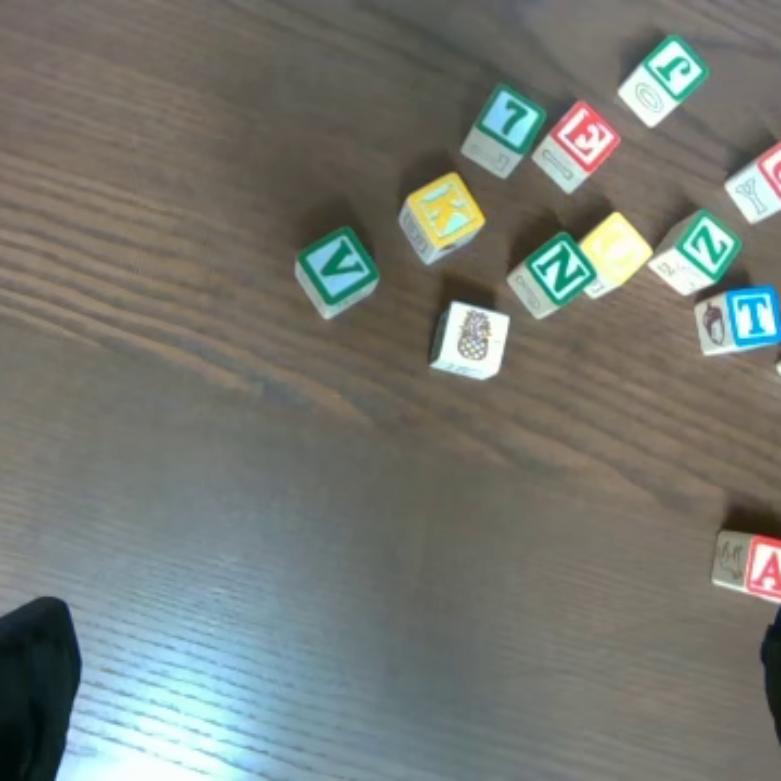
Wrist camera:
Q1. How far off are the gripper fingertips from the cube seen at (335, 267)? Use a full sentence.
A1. The cube seen at (335, 267) lies roughly 10.2in from the fingertips.

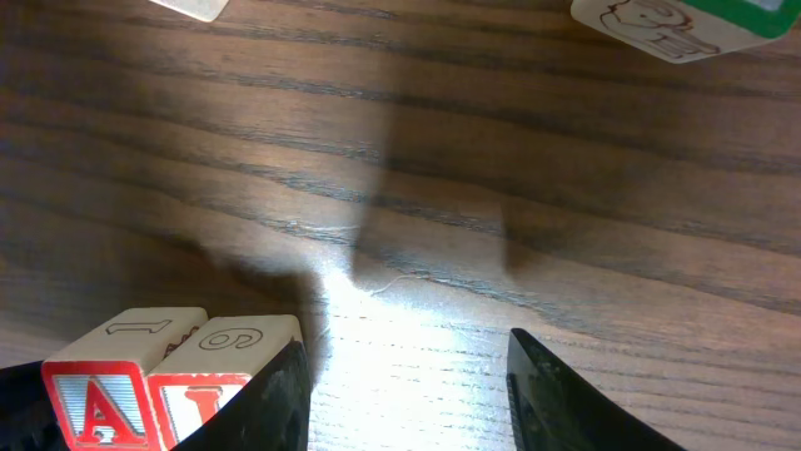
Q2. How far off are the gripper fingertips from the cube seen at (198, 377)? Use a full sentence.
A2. The cube seen at (198, 377) lies roughly 1.9in from the fingertips.

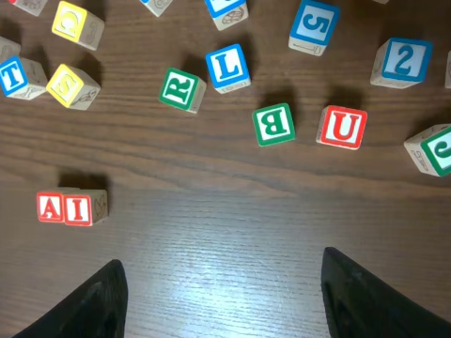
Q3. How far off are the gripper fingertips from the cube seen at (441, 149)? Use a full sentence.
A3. The cube seen at (441, 149) lies roughly 8.6in from the fingertips.

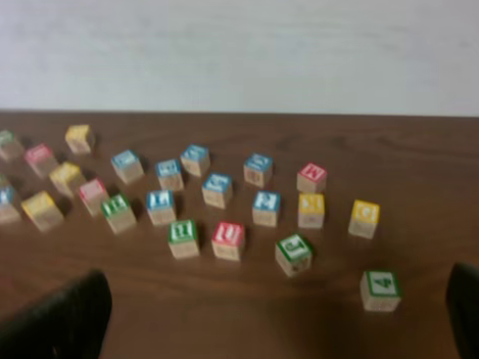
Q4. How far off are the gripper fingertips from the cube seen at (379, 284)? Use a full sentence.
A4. The cube seen at (379, 284) lies roughly 10.8in from the fingertips.

